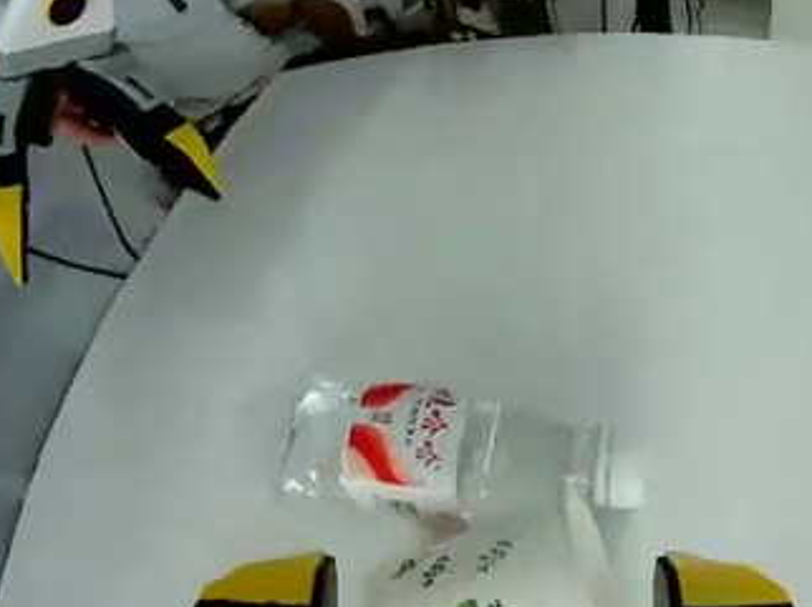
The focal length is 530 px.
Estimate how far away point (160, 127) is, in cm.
23.7
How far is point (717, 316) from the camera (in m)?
0.249
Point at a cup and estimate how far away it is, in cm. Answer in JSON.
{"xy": [503, 603], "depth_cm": 14.7}
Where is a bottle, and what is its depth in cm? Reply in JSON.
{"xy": [419, 449], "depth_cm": 19.2}
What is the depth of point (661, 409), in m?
0.232
